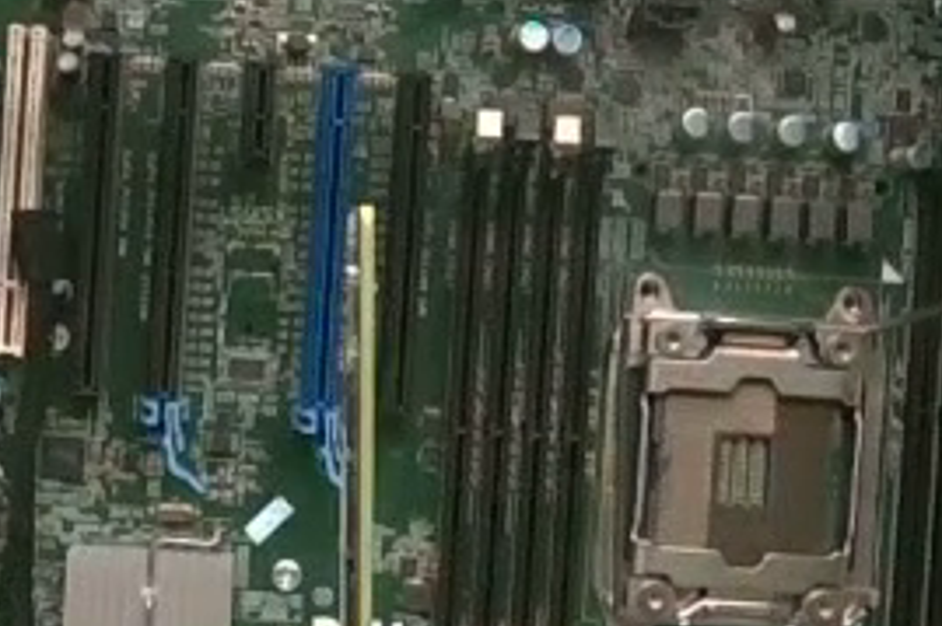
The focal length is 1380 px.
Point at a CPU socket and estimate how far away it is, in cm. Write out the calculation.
Pixel: (744, 421)
Endpoints: (602, 461), (878, 475)
Size in the image = √((878 - 602)² + (475 - 461)²) = 276 px
Physical size ≈ 7.7 cm
Depth = focal length × physical size / size in the image = 1380 × 7.7 / 276 = 38.5 cm
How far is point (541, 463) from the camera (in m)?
0.370
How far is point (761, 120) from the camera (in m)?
0.374
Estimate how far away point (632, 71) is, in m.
0.374
